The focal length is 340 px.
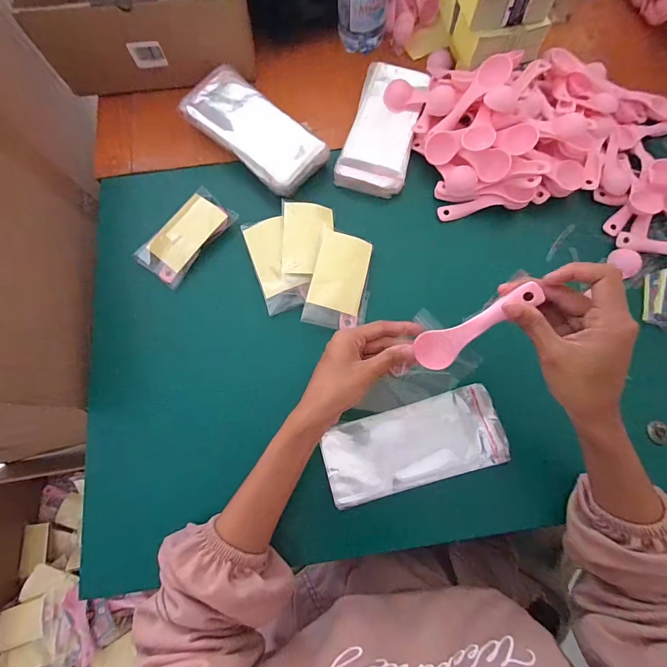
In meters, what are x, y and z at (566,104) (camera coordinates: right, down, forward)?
(0.281, -0.276, 0.414)

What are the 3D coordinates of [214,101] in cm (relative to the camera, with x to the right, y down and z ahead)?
(-15.1, -29.3, 43.3)

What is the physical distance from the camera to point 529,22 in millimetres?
407

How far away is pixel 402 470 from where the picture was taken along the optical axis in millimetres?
346

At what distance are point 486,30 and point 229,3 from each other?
0.408 meters

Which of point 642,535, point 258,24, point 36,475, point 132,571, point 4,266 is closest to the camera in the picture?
point 642,535

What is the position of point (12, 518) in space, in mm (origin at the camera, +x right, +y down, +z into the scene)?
(-613, 353, 656)

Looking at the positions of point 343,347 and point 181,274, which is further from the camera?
point 181,274

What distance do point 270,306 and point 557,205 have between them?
1.245 feet

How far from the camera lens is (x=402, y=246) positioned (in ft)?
1.550

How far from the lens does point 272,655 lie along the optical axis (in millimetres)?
289

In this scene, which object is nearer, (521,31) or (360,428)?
(360,428)

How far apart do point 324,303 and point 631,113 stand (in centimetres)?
50.1

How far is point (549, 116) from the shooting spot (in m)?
0.411

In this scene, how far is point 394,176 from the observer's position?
431 millimetres

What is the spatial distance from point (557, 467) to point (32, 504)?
3.052 ft

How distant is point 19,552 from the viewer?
25.89 inches

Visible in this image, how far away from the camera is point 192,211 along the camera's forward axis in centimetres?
42.3

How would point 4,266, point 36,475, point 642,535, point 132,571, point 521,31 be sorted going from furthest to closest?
point 36,475
point 521,31
point 132,571
point 4,266
point 642,535

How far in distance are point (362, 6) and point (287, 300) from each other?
0.386m

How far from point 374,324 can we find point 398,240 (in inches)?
7.56

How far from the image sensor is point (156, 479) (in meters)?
0.408

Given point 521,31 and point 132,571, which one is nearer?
point 132,571
